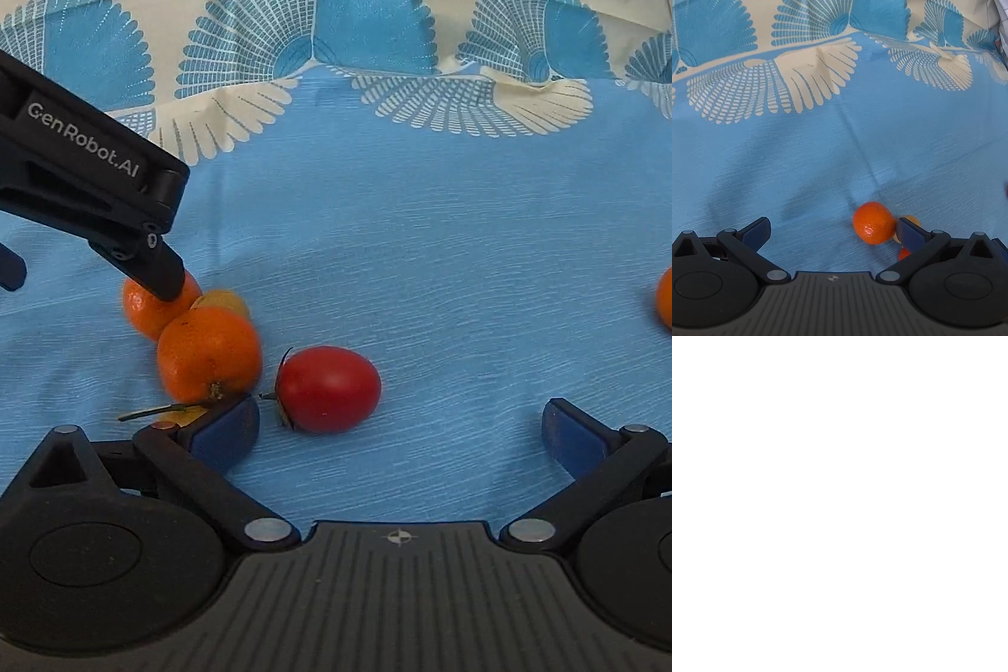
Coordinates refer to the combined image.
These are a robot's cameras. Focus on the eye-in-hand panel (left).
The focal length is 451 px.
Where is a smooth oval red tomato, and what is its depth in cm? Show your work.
Location: (328, 389)
Edges: (279, 363), (368, 416)
Span in pixels = sqrt((368 - 279)^2 + (416 - 363)^2) = 104 px
Physical span: about 3.2 cm
Depth = focal length * physical span / span in pixels = 451 * 3.2 / 104 = 13.9 cm
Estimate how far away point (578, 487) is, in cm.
6.8
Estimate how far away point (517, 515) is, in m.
0.12
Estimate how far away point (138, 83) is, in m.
0.34
